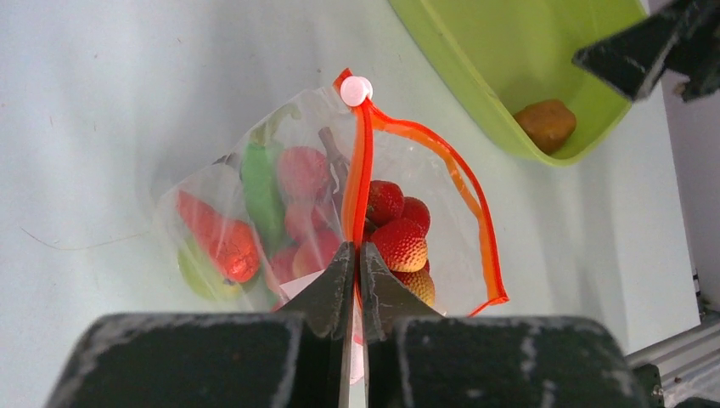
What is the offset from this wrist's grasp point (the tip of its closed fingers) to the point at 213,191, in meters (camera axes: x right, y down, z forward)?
(-0.143, -0.032, 0.204)

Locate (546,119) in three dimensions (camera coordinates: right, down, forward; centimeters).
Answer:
(22.6, -10.5, 44.8)

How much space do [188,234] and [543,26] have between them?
0.541 metres

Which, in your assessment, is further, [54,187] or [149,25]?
[149,25]

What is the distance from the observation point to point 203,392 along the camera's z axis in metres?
0.030

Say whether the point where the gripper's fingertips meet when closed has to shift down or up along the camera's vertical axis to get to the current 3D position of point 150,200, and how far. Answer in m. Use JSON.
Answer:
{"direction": "up", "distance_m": 0.023}

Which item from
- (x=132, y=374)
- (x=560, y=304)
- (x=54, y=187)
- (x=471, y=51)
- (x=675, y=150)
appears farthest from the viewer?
(x=675, y=150)

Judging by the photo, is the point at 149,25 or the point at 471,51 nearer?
the point at 149,25

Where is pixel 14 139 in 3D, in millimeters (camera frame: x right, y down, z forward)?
(-309, -57, 320)

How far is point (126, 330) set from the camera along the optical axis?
0.109 feet

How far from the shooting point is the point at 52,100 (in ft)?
1.084

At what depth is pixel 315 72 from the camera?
0.412 metres

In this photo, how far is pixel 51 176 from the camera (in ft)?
1.075

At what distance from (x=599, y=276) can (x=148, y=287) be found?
1.935ft

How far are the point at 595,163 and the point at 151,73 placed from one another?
1.947 ft

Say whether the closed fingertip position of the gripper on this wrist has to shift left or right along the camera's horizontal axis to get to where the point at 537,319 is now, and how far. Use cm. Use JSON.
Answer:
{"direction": "right", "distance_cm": 1.8}

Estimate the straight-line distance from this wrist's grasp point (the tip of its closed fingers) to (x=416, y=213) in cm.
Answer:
12.8

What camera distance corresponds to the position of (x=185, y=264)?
13.68 inches

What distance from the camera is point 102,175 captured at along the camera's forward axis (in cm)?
34.1

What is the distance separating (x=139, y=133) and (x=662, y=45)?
45.4cm

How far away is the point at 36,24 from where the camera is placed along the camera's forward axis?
32.9 centimetres

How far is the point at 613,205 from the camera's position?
1.817 ft

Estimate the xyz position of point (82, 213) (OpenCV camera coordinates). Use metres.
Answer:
(-0.259, 0.008, 0.334)

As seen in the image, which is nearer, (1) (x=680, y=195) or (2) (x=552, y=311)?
(2) (x=552, y=311)

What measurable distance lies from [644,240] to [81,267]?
0.744 meters

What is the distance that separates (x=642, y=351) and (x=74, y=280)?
2.466 ft

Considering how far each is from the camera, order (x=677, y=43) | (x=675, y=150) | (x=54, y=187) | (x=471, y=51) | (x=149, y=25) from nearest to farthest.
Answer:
(x=677, y=43) < (x=54, y=187) < (x=149, y=25) < (x=471, y=51) < (x=675, y=150)
